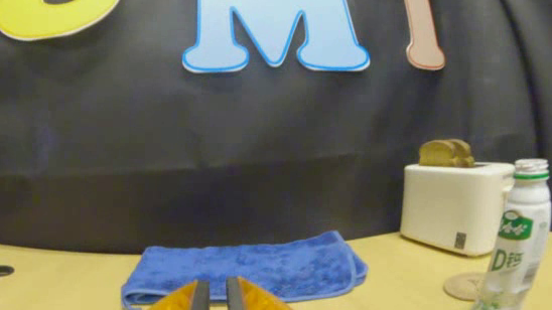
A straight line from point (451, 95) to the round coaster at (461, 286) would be 21.7 inches long.
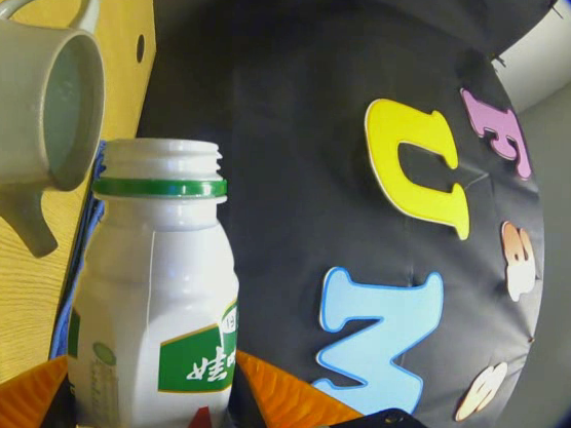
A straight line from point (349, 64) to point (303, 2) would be 11.0 inches long.
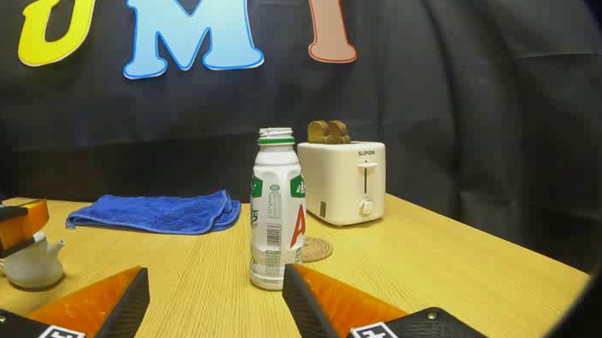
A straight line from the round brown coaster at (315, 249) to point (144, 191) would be 18.5 inches long.
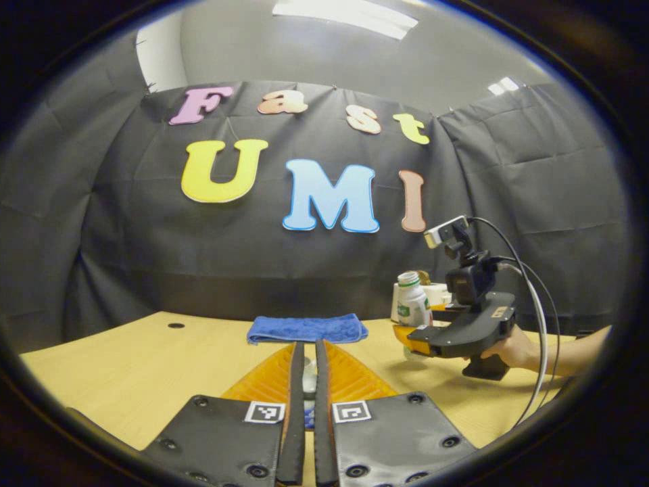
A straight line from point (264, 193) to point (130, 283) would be 27.0 inches long.
